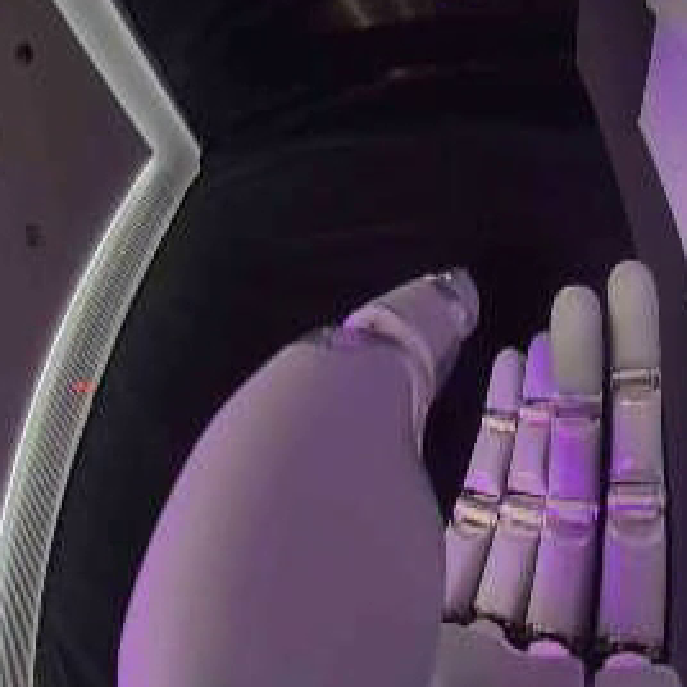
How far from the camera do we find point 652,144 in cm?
24.6

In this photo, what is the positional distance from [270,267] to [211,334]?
0.259 meters

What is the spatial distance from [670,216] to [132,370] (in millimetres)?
1589

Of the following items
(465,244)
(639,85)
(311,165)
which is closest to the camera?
(639,85)

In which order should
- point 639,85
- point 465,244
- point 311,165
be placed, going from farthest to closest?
point 311,165 → point 465,244 → point 639,85

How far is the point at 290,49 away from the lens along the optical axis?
1.176 metres

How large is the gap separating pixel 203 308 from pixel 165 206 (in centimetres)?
70.9

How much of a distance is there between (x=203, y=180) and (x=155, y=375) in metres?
0.800

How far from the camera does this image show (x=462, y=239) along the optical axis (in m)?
0.795

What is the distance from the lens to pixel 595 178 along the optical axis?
681mm

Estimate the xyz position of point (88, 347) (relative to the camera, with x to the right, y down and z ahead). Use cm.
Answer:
(-118.0, -3.2, 138.9)

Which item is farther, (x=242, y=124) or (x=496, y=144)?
(x=242, y=124)

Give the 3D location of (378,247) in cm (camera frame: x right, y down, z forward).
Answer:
(8.7, -20.4, 90.3)

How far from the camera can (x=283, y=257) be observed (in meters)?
1.064

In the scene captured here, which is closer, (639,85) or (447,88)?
(639,85)

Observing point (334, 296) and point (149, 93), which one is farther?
point (149, 93)

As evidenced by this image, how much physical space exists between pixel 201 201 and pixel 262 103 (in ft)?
1.412

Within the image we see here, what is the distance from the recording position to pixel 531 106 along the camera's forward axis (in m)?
0.845

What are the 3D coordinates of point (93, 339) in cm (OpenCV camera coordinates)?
(-115.8, -5.8, 140.2)

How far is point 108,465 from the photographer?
117.9 cm

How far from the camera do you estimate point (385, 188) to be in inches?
38.32

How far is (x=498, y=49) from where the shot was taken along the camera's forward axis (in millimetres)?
895

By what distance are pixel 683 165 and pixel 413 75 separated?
3.527 ft
